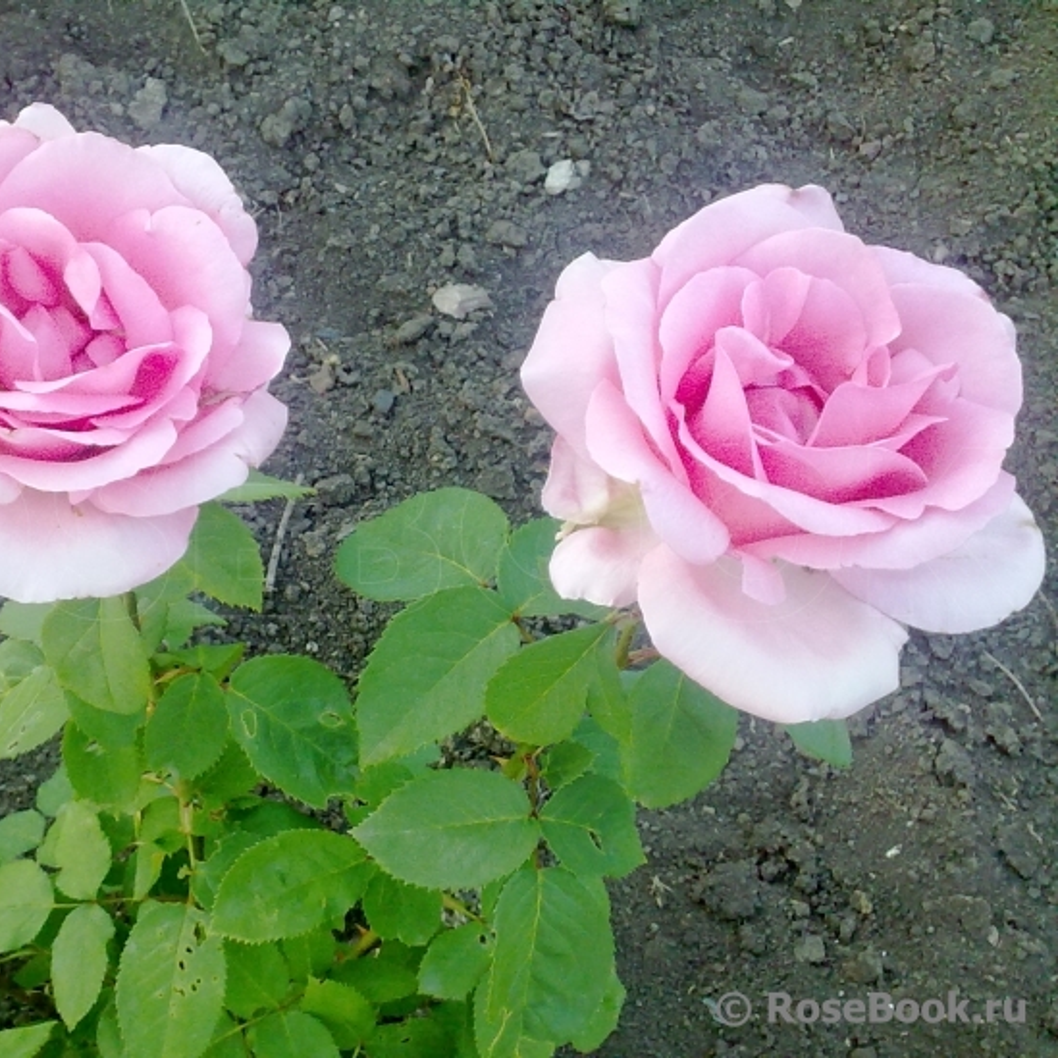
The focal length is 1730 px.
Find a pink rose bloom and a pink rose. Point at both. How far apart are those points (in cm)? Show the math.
Pink rose bloom: at (54, 351), depth: about 38.0 cm
Pink rose: at (785, 451), depth: about 35.0 cm
Gap in the image plane: about 15.4 cm
Depth gap = 38.0 - 35.0 = 3.0 cm
Total distance = sqrt(gap in the image plane^2 + depth gap^2) = sqrt(15.4^2 + 3.0^2) = 15.7 cm
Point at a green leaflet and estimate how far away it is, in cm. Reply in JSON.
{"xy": [451, 829], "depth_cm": 44.3}
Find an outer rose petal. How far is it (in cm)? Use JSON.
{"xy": [0, 525], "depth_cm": 37.3}
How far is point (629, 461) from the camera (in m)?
0.344
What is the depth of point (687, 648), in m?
0.356
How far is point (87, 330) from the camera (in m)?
0.389
